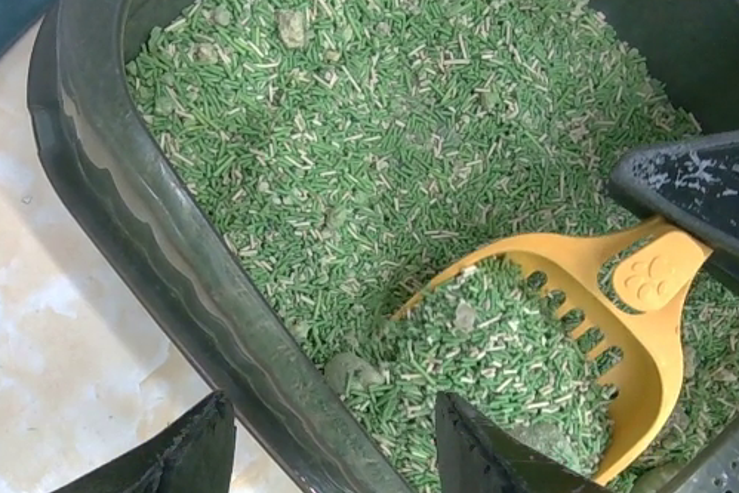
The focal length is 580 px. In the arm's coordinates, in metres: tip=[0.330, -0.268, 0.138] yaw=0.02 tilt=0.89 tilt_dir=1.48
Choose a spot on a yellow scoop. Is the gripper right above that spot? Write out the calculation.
Yellow scoop: at (655, 277)
Going straight down, the gripper lands at: (325, 398)
Gap right in the picture ≈ 0.108 m
Gap up in the picture ≈ 0.037 m
Picture right, in the arm's axes = (cos(yaw), sin(yaw)) = (cos(0.02), sin(0.02)) = (1.000, 0.020)
Picture up, in the arm's axes = (-sin(yaw), cos(yaw)) = (-0.020, 1.000)
Move = gap right × picture right + gap up × picture up = 0.108 × (1.000, 0.020) + 0.037 × (-0.020, 1.000) = (0.107, 0.039) m
New position = tip + move = (0.330, -0.268) + (0.107, 0.039) = (0.437, -0.229) m
Distance to move = √(0.107² + 0.039²) = 0.114 m
Lined up (within 0.02 m)? 0.114 ≥ 0.02, so no
